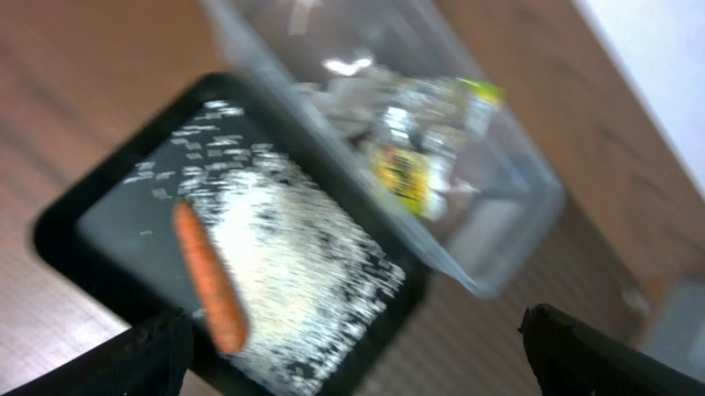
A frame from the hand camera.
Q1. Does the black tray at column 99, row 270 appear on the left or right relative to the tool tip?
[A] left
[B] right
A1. [A] left

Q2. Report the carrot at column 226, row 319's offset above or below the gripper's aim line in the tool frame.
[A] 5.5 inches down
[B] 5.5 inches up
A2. [A] 5.5 inches down

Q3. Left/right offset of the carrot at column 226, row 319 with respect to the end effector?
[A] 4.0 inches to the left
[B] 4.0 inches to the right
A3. [A] 4.0 inches to the left

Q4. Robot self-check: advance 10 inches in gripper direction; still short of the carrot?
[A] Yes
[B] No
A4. [B] No

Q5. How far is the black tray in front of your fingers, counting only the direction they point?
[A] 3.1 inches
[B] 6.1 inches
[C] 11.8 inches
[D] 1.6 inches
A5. [B] 6.1 inches

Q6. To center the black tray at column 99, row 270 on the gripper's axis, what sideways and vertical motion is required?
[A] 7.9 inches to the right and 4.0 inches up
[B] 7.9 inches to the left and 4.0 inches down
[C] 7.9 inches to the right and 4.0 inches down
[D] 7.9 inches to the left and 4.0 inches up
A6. [B] 7.9 inches to the left and 4.0 inches down

